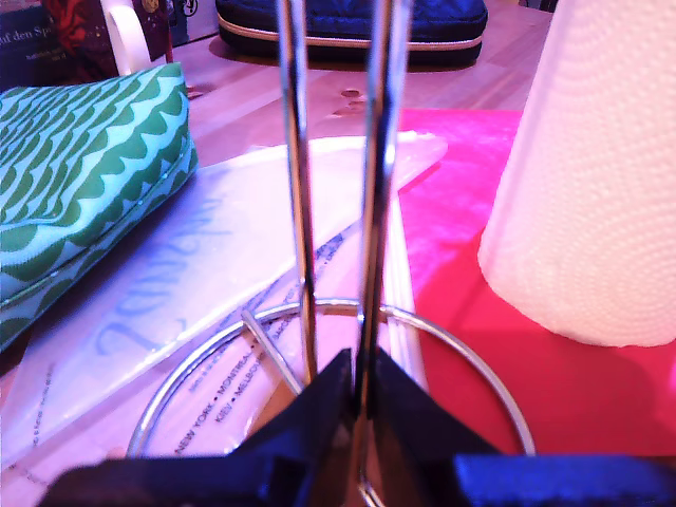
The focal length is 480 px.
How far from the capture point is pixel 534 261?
0.194 m

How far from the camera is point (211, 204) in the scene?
25.9 cm

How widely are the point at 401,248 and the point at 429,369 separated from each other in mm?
71

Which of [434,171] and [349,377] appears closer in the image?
[349,377]

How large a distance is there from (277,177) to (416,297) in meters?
0.115

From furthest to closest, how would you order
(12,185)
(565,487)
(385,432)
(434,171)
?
(434,171)
(12,185)
(385,432)
(565,487)

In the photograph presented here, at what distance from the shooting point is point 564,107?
6.35 inches

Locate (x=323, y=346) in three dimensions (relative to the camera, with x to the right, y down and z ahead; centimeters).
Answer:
(-0.9, 3.6, 19.5)

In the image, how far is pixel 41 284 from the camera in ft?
0.591

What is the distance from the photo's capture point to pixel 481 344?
0.198 m

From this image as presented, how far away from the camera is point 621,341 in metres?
0.195

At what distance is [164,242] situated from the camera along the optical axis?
235 millimetres

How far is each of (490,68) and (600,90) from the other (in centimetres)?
30.6

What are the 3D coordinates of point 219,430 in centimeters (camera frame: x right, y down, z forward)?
(-4.4, 6.0, 16.8)

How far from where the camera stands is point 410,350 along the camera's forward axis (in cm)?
19.5

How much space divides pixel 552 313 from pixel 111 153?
201 millimetres

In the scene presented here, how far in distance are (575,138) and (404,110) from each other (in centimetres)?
20.4

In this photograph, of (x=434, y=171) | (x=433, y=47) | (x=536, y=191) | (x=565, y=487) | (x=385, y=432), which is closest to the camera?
(x=565, y=487)

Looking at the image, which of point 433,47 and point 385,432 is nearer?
point 385,432

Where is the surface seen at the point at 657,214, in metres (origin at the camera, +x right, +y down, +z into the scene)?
(0.101, -0.014, 0.155)

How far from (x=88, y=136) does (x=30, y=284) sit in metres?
0.080

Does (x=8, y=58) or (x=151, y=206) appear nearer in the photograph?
(x=151, y=206)

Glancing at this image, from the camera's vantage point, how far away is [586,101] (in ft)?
0.500
